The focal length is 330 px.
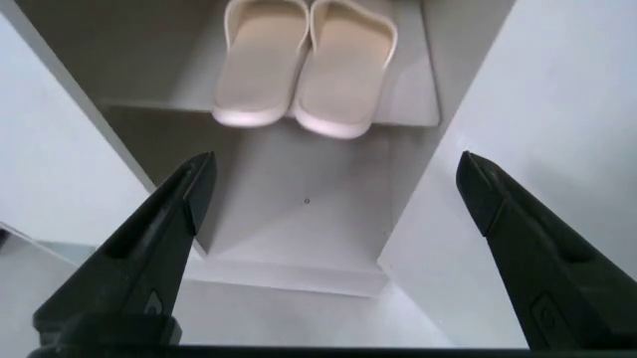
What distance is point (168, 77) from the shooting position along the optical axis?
32.2 centimetres

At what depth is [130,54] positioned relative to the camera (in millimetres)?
338

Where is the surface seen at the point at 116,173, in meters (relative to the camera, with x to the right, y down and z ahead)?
(-0.173, -0.004, 0.278)

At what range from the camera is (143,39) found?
1.142 ft

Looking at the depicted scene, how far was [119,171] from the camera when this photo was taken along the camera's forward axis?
27.4cm

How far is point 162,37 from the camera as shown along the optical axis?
0.348 metres

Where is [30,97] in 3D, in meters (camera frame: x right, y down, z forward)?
(-0.180, -0.050, 0.201)

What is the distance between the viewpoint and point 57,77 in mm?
185

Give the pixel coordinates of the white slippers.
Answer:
(310, 67)

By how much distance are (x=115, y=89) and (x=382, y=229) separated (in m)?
0.384

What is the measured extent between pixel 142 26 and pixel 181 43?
57mm

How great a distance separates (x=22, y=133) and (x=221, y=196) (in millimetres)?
294

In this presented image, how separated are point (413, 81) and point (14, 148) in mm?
351

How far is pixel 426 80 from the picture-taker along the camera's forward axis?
0.316 m

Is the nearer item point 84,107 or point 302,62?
point 84,107

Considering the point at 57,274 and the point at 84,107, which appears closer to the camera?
the point at 84,107

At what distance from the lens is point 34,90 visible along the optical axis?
0.639ft

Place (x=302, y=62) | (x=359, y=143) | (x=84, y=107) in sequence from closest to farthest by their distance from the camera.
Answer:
(x=84, y=107) < (x=302, y=62) < (x=359, y=143)
